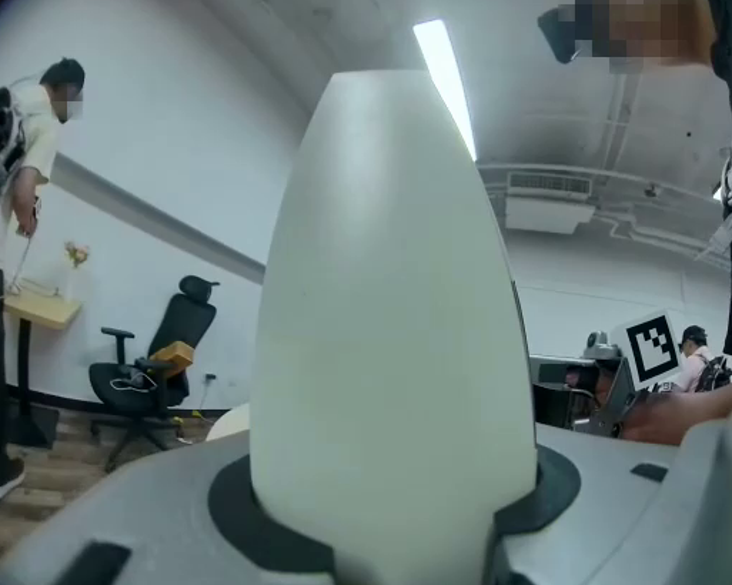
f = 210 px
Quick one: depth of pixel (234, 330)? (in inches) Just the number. 68.9
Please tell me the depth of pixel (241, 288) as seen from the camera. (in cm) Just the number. 177.3
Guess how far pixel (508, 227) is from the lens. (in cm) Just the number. 228.9
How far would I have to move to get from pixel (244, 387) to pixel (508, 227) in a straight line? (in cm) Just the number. 343.1
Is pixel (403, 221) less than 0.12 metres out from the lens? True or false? True.
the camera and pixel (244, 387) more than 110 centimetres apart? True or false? True.
